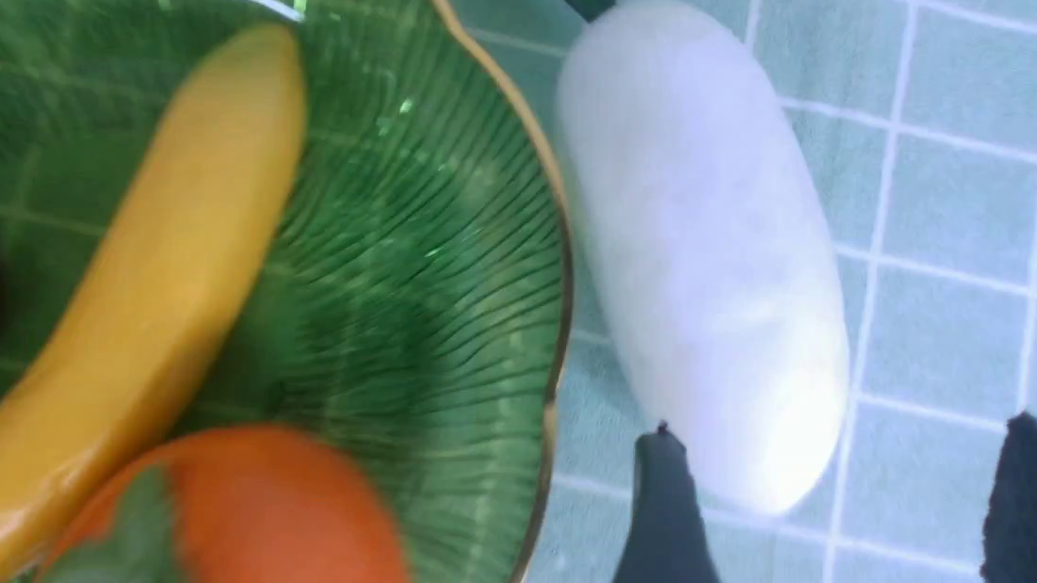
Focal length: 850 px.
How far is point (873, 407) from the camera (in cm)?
25.2
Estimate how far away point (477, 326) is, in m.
0.24
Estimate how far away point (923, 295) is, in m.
0.26
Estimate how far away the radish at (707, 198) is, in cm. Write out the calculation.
Real size ≈ 6.0 cm
Edge pixels: (580, 242), (806, 165)
Apparent size = √((806 − 580)² + (242 − 165)²) = 239 px
Depth = focal length × real size ÷ apparent size = 850 × 6.0 ÷ 239 = 21.3 cm
